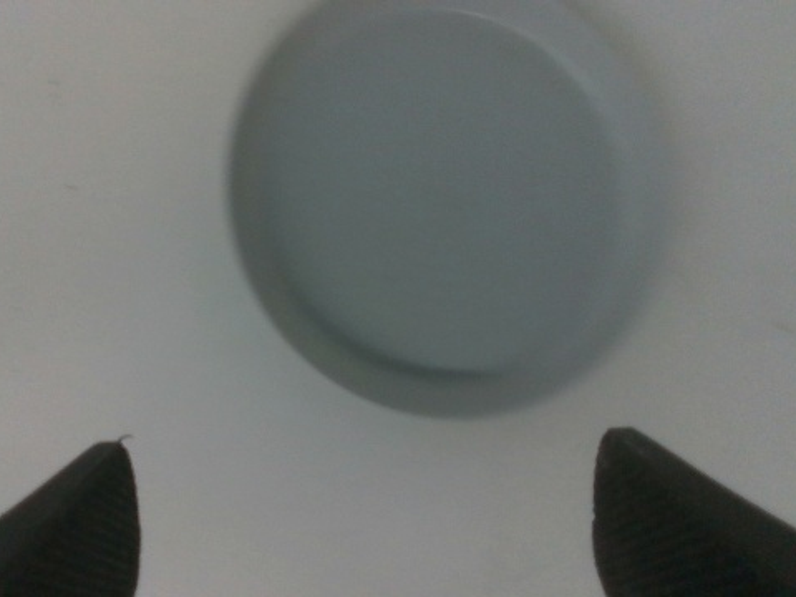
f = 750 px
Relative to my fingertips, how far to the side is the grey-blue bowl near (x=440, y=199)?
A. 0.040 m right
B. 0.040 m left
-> A
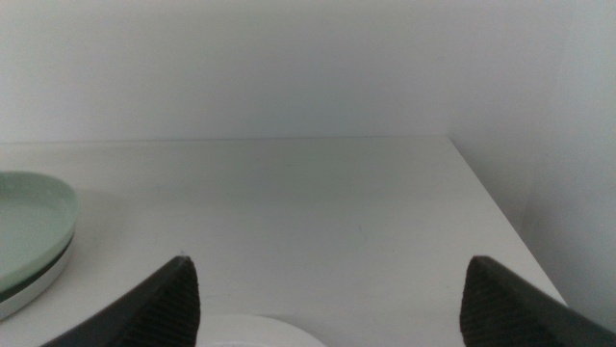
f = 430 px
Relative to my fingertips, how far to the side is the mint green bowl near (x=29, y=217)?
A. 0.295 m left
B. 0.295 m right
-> A
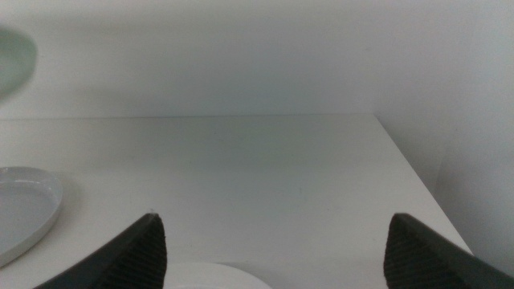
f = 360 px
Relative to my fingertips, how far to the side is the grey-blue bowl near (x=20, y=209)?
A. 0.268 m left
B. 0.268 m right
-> A
